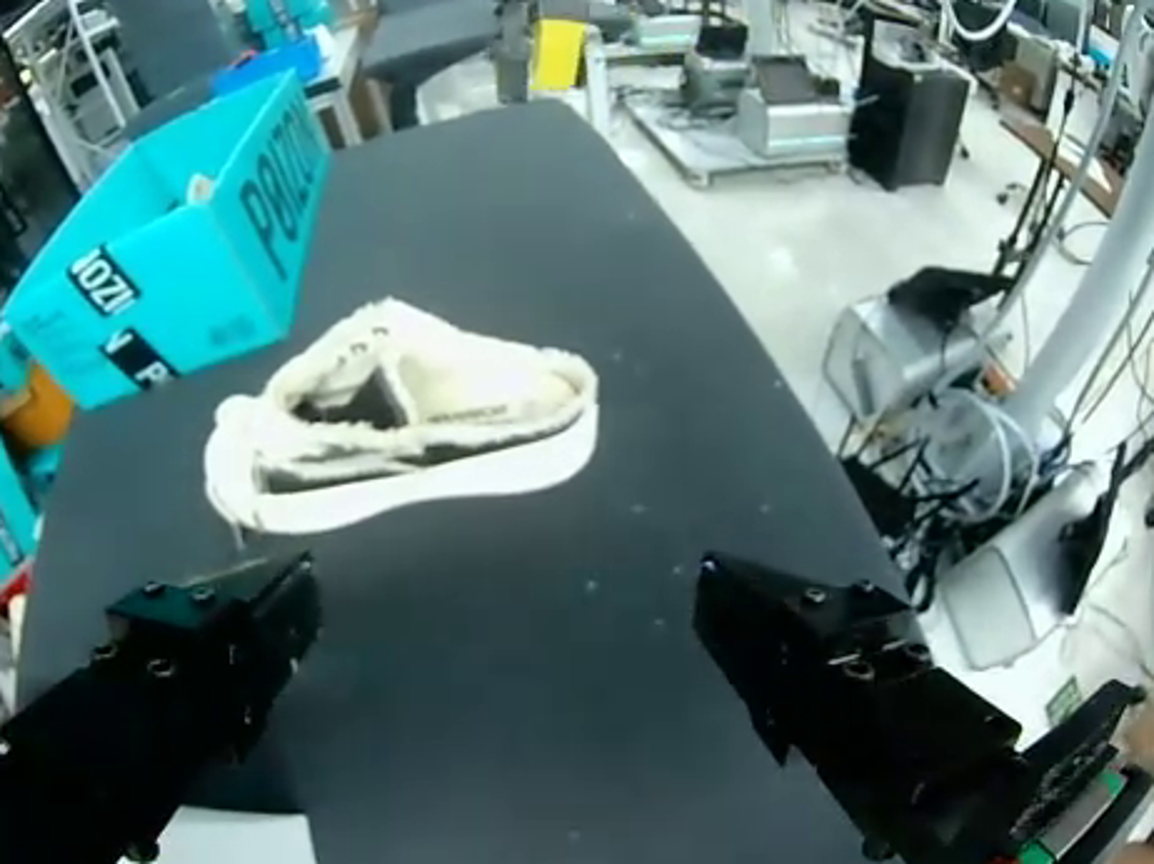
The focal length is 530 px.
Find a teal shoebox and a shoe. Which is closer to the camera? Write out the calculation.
Teal shoebox: at (171, 275), depth ≈ 36.9 cm
Shoe: at (403, 408), depth ≈ 28.8 cm
Depths: 28.8 < 36.9
Answer: shoe
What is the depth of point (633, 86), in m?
2.538
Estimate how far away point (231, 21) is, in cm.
124.7
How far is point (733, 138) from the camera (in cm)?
185.0
